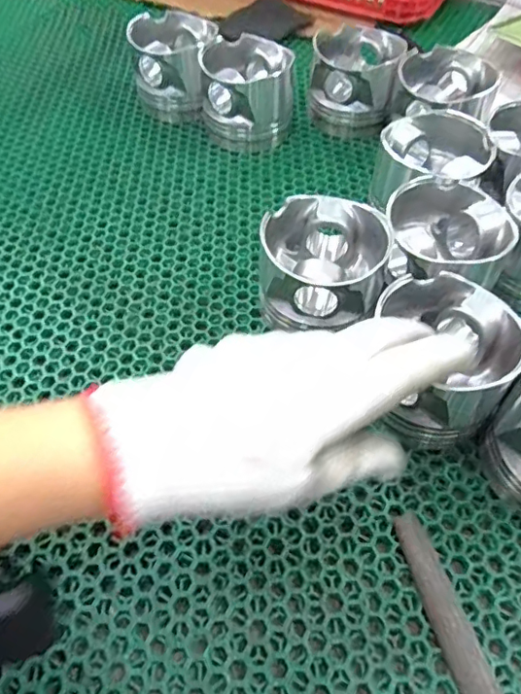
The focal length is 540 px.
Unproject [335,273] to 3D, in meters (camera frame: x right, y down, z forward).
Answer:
(0.049, -0.048, 0.353)

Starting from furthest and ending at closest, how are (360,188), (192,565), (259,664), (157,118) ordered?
1. (157,118)
2. (360,188)
3. (192,565)
4. (259,664)

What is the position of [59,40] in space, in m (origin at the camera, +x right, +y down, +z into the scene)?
(-0.247, -0.377, 0.665)

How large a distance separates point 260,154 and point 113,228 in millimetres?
167

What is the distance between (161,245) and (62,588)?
27.1 centimetres

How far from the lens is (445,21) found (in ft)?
2.264

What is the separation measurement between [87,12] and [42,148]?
11.09 inches

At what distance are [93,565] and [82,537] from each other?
18 millimetres

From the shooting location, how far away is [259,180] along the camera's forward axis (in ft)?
1.667

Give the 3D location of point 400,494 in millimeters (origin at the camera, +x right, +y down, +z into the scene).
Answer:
(86, 90, 330)

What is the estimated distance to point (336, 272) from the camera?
1.161 ft

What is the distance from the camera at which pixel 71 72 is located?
626 millimetres

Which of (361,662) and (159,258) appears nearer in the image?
(361,662)

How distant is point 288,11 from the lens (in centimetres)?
67.1

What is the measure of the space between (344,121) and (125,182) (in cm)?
23.2

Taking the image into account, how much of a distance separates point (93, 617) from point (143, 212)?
32.6cm

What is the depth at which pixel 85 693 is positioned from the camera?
270 mm

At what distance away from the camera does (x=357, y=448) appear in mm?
247

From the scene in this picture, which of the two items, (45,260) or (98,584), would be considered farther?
(45,260)

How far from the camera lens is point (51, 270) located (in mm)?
435

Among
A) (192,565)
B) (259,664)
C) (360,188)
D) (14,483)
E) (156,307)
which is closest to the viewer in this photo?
(14,483)

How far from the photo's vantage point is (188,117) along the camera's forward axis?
0.565m

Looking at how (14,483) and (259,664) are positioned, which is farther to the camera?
(259,664)
